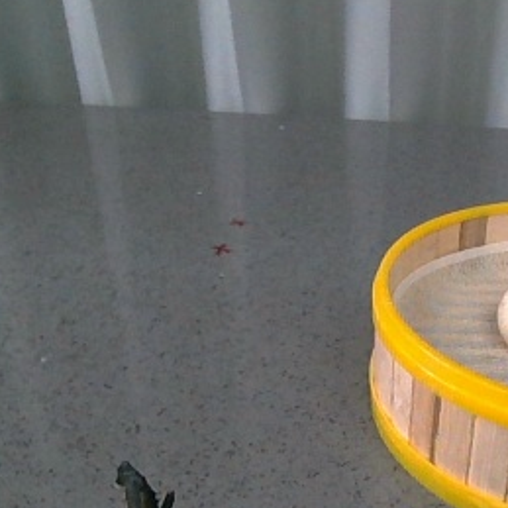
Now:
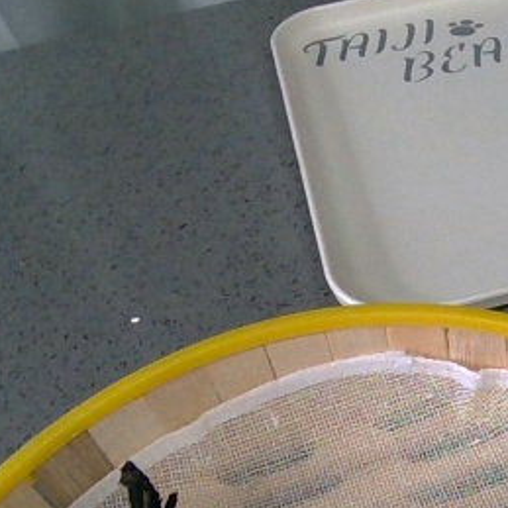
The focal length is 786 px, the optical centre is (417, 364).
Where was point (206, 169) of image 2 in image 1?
[505, 192]
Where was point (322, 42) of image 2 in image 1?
out of view
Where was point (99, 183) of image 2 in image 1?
[440, 184]
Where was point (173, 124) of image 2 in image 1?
[484, 171]
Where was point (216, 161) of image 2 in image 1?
out of view
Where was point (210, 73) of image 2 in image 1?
out of view
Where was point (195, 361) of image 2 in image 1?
out of view
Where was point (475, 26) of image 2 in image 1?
out of view
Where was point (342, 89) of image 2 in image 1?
out of view
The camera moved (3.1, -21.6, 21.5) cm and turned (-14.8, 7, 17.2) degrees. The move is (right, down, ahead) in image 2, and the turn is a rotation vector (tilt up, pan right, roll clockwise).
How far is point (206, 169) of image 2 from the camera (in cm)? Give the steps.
Match in image 1: (505, 192)
Lens distortion: small
Without the rotation = (505, 192) rotated by (14.8, -7, -17.2) degrees = (321, -41)
Disparity in y = -41 − 169 = -210 px
Pixels from centre = -41 − 364 = -405 px
Depth = (focal length × move down − pixels from centre × move ahead) / disparity = (786 × (-21.6) − (-405) × 21.5) / (-210) = (-16977.6 − (-8707.5)) / (-210) = -8270.1 / (-210) = 39.4 cm
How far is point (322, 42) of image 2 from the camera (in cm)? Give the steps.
Match in image 1: out of view, so can't triangulate
Estimated depth ≈ 47.7 cm
